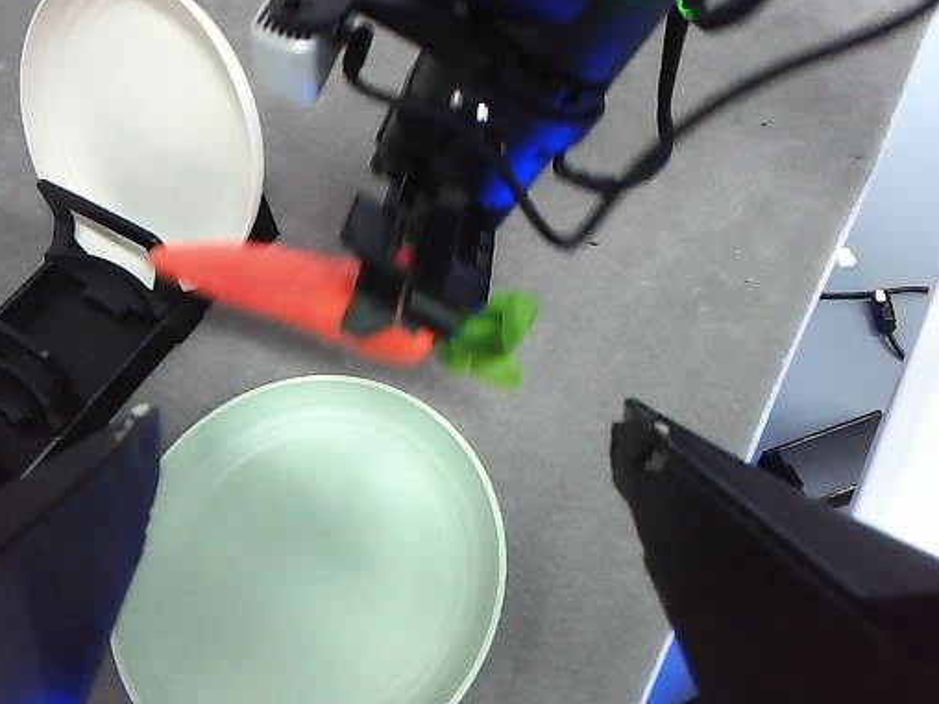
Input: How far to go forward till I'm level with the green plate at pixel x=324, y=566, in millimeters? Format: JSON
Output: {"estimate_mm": 237}
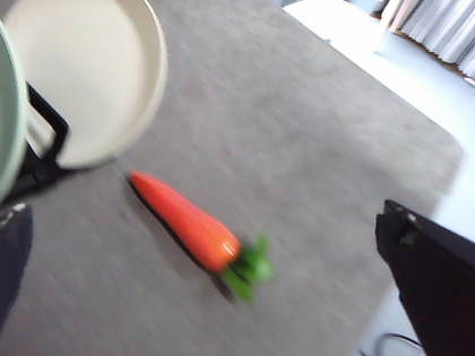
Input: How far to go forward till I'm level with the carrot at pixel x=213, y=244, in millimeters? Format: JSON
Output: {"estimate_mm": 303}
